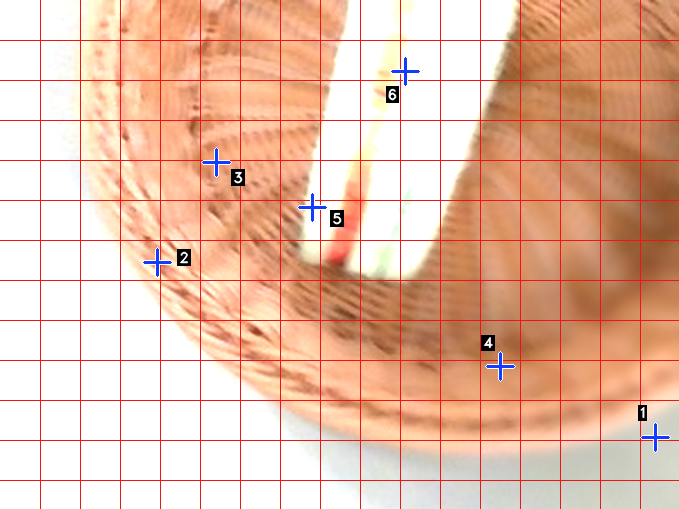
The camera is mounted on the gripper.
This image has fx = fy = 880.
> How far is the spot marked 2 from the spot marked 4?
14.0 centimetres.
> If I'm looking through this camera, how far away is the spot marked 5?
34.4 centimetres.
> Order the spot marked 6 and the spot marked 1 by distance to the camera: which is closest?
The spot marked 6.
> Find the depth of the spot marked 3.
37.3 centimetres.
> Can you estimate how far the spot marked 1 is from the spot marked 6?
19.1 centimetres.
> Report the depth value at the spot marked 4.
35.4 centimetres.
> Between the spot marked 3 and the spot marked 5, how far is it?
5.5 centimetres.
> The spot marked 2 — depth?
31.9 centimetres.
